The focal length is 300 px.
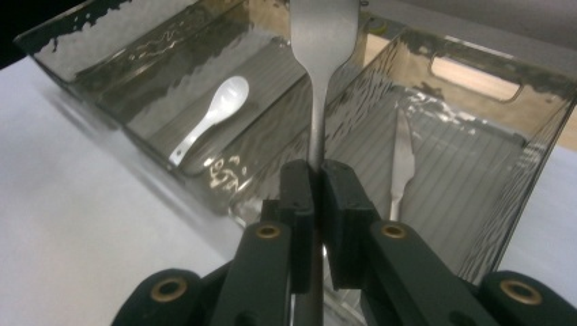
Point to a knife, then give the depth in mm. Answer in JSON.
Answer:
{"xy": [400, 163], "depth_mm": 297}

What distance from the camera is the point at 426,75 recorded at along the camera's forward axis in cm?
32.6

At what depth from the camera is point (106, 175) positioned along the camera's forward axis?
0.326 metres

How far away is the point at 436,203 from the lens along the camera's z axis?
27.0 cm

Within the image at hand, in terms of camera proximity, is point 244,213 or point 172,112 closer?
point 244,213

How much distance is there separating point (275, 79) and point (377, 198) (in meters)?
0.206

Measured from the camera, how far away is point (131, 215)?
0.295 metres

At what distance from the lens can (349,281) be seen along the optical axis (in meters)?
0.072

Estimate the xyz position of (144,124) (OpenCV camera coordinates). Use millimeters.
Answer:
(-167, -45, 343)

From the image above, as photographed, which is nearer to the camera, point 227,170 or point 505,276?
point 505,276

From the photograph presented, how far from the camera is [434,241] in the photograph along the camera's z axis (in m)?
0.250

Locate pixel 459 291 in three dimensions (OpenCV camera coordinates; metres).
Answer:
(0.028, 0.021, 0.048)

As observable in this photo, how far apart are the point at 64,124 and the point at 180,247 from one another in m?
0.254

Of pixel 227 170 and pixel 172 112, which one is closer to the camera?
pixel 227 170

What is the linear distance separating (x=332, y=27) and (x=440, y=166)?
24.9 centimetres

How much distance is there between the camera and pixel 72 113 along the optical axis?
0.390 metres

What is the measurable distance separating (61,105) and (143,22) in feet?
0.596

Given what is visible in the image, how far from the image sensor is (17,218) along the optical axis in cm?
30.6
